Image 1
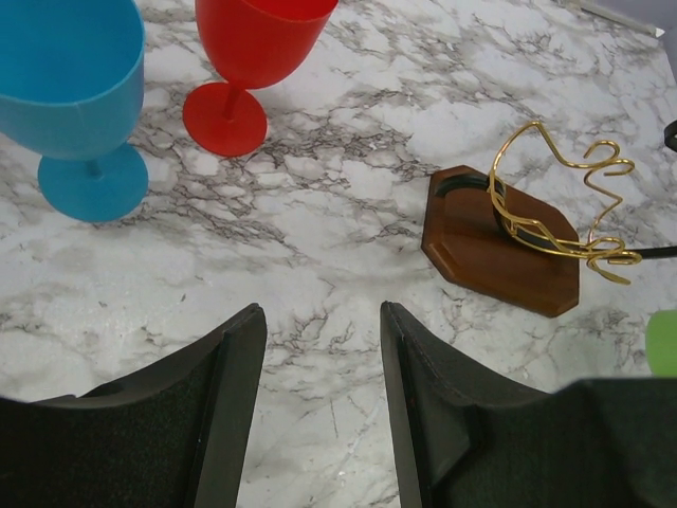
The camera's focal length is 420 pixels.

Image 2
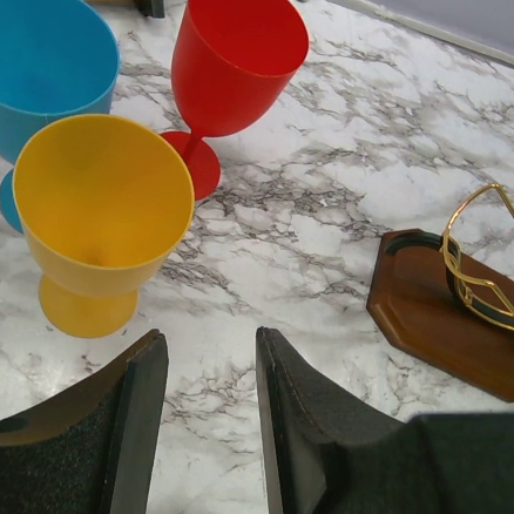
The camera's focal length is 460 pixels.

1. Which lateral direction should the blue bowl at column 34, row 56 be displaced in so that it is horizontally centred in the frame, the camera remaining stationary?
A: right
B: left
A
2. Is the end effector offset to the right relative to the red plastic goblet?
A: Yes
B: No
B
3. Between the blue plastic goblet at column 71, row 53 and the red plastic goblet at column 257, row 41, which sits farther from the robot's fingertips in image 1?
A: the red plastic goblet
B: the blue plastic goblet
B
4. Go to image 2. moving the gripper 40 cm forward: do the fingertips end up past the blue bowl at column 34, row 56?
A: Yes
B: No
A
